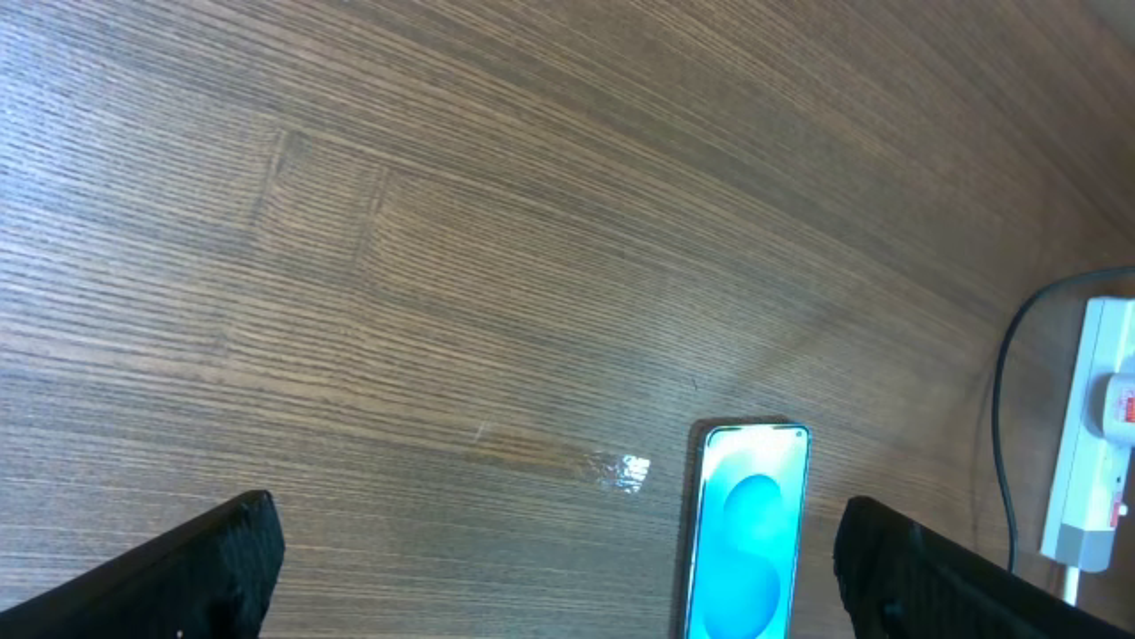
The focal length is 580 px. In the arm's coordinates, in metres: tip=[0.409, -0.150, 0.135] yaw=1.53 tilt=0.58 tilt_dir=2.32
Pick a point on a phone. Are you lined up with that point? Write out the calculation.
Phone: at (751, 478)
Spot straight below the gripper: (410, 384)
Offset right in the picture ≈ 0.172 m
Offset up in the picture ≈ -0.058 m
Picture right, in the arm's axes = (cos(yaw), sin(yaw)) = (cos(1.53), sin(1.53)) = (0.041, 0.999)
Picture up, in the arm's axes = (-sin(yaw), cos(yaw)) = (-0.999, 0.041)
Move = offset right × picture right + offset up × picture up = 0.172 × (0.041, 0.999) + (-0.058) × (-0.999, 0.041) = (0.065, 0.169) m
Goal = tip + move = (0.409, -0.150) + (0.065, 0.169) = (0.474, 0.019) m
Distance to move = √(0.065² + 0.169²) = 0.181 m
Lined up (within 0.02 m)? 0.181 ≥ 0.02, so no
